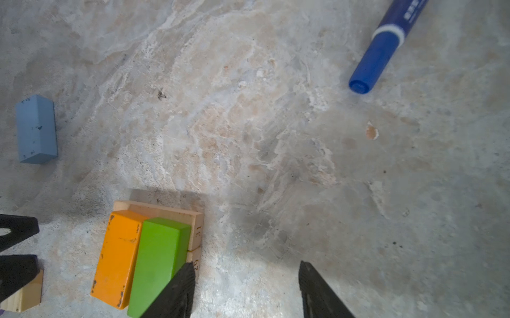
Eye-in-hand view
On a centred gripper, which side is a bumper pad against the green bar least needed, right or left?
right

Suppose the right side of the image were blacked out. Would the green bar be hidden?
no

